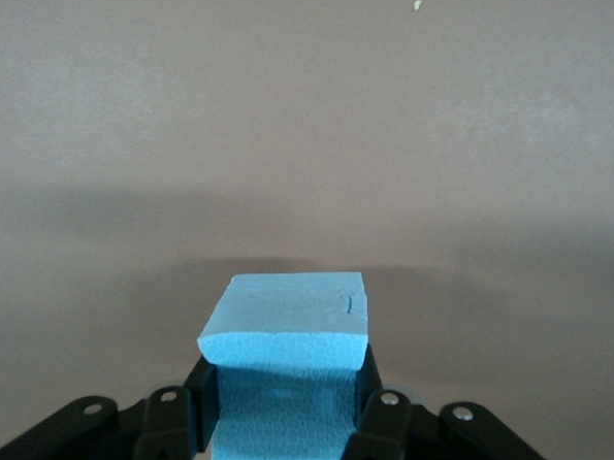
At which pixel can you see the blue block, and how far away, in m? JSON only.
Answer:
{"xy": [286, 332], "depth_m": 0.130}

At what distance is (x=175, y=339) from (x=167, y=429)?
0.581 feet

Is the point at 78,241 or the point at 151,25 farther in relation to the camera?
the point at 78,241

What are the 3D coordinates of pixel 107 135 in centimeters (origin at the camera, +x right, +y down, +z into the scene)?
(-12.1, -5.8, 24.4)

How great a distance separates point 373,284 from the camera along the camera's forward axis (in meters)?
0.248

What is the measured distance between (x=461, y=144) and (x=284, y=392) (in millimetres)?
172

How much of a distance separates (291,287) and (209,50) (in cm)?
15.2

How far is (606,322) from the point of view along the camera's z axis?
24.1cm

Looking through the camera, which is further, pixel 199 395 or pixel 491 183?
pixel 491 183

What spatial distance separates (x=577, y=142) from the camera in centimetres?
22.5

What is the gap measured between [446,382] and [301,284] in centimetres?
14.6

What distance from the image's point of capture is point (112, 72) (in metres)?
0.238

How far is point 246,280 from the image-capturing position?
17.7cm

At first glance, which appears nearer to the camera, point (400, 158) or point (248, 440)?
point (248, 440)

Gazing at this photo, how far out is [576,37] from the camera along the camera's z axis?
21.6 cm

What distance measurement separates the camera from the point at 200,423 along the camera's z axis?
0.406 feet

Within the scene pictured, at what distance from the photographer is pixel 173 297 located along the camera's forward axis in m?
0.258

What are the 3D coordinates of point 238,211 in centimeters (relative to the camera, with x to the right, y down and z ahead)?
(-4.2, -1.1, 24.6)
